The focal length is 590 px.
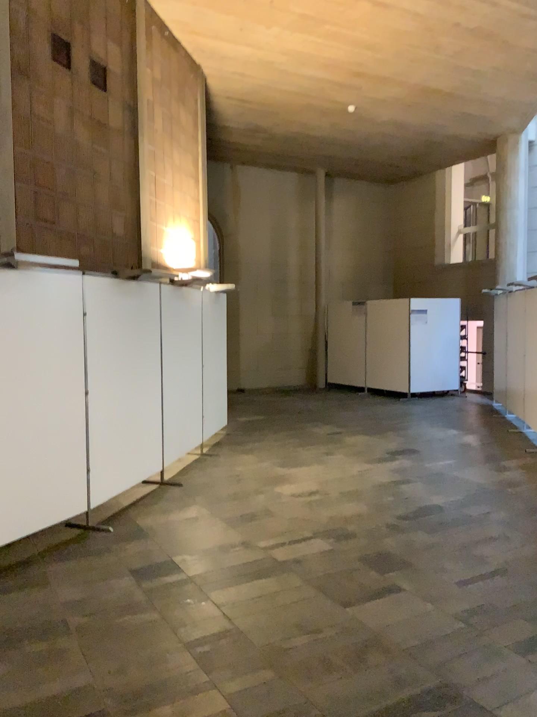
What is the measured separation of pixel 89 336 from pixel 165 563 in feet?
5.94

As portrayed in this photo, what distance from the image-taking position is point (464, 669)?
2.67 metres

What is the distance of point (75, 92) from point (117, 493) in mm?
3318

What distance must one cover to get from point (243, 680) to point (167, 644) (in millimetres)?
461

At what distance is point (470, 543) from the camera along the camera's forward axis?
405cm

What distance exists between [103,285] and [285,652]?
307 cm

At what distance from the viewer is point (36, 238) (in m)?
4.39

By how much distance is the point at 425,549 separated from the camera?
3.96m

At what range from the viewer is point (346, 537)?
416cm

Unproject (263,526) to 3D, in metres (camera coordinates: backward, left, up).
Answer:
(-4.38, 0.03, -1.29)

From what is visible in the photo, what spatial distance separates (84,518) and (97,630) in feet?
5.24

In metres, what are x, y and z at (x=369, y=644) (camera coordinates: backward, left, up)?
(-2.87, -0.49, -1.41)

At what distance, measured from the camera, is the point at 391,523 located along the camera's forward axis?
174 inches

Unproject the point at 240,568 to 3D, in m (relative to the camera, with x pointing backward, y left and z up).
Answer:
(-3.67, 0.17, -1.35)

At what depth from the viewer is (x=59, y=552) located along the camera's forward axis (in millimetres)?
3934

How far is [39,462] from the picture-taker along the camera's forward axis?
412 cm

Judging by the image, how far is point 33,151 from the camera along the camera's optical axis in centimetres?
435
